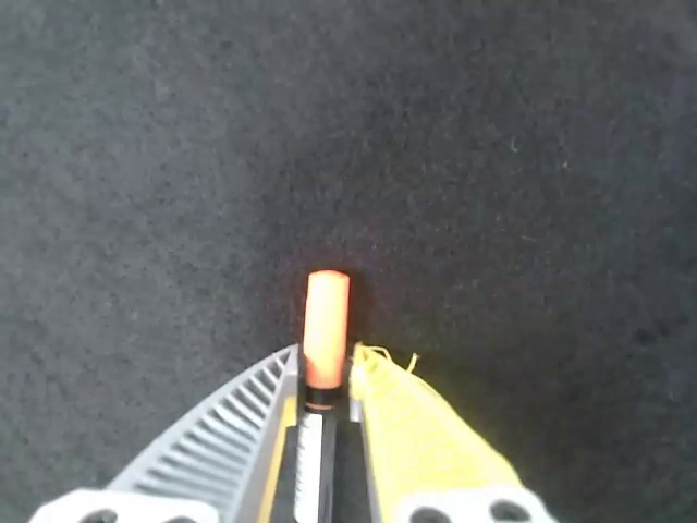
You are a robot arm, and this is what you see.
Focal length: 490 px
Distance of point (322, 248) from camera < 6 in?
Yes
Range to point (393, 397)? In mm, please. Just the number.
105
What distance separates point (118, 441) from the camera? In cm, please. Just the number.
14.4
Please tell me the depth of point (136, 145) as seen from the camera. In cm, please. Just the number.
12.4
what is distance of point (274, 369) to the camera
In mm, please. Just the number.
114
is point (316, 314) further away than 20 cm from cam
No
